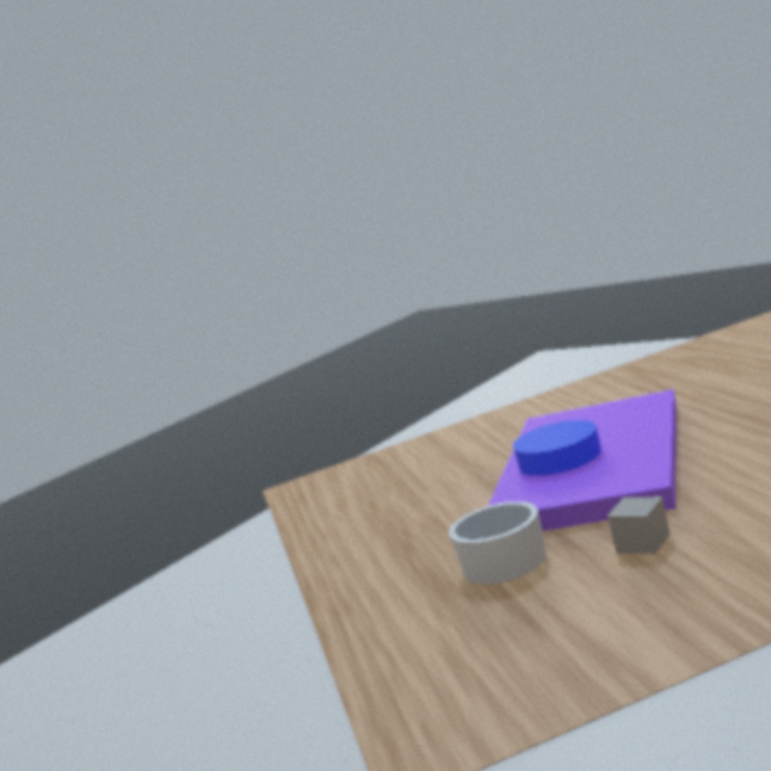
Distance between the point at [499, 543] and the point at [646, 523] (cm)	6
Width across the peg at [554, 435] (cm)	4
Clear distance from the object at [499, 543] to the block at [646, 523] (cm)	3
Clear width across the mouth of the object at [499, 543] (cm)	3
